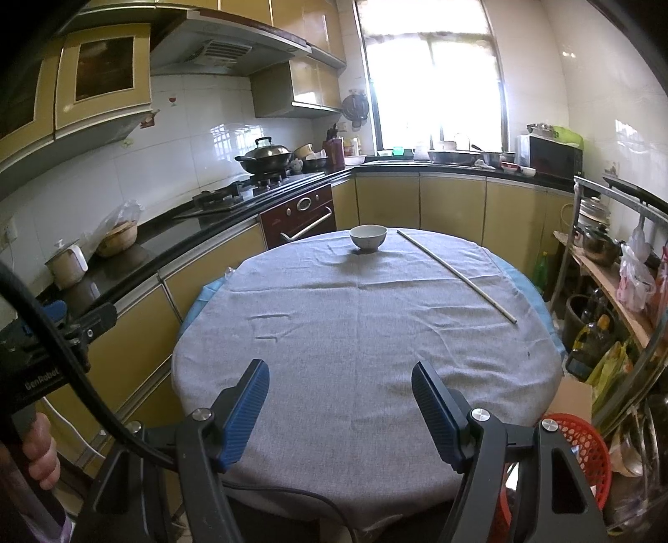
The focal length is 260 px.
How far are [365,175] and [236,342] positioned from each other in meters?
1.44

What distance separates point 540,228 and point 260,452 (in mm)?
1780

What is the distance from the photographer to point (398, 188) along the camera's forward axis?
1.51 meters

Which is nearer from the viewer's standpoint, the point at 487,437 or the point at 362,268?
the point at 487,437

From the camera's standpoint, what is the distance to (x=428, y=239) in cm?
79.2

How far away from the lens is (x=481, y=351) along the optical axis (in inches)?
15.05

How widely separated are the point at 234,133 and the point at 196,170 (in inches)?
15.23

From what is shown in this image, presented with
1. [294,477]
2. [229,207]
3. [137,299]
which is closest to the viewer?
[294,477]

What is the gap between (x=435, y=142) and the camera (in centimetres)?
164.3

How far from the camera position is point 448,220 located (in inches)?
58.12

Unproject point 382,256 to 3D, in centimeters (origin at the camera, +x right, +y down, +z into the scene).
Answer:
(12.7, -10.9, 72.5)

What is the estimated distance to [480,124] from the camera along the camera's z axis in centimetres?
150.4

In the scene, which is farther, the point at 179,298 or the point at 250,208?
the point at 250,208

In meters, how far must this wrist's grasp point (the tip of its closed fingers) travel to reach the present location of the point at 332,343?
0.33

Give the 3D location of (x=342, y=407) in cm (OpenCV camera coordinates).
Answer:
(0.6, 16.0, 33.9)

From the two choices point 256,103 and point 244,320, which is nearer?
point 244,320

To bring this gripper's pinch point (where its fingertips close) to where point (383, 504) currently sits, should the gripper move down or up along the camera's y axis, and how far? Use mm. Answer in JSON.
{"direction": "down", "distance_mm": 203}

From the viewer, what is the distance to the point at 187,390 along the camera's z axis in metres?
0.38

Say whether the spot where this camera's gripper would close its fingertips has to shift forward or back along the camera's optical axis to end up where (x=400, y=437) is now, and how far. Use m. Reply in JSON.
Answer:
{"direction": "forward", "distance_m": 0.157}

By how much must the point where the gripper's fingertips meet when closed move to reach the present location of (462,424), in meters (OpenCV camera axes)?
(0.041, 0.008, -0.058)

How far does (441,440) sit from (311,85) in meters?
1.98

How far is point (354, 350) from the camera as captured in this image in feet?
1.42

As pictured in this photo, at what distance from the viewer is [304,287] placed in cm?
63.0

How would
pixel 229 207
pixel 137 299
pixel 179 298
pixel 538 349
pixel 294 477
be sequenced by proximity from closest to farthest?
1. pixel 294 477
2. pixel 538 349
3. pixel 137 299
4. pixel 179 298
5. pixel 229 207

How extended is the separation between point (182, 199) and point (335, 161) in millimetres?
1030

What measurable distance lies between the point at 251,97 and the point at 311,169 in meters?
0.73

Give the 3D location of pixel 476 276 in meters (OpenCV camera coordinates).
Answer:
(0.347, -0.046, 0.576)
